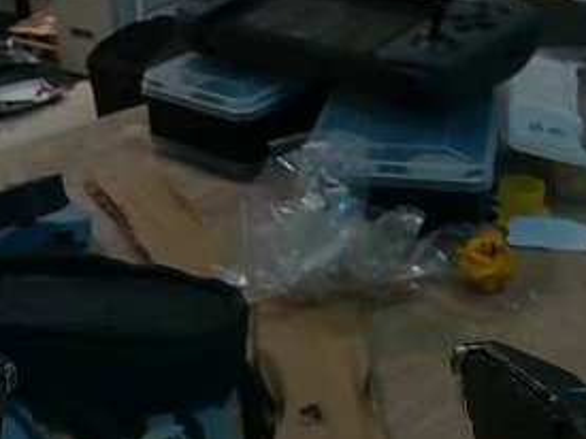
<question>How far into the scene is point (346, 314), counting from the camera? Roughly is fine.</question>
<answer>15 inches</answer>
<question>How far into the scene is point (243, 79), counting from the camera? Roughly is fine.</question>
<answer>20 inches</answer>
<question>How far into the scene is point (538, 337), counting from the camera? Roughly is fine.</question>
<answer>15 inches</answer>
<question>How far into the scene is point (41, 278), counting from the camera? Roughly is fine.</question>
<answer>15 inches</answer>
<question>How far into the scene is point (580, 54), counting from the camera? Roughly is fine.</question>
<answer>22 inches</answer>
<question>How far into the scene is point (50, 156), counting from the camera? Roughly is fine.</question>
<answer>22 inches</answer>
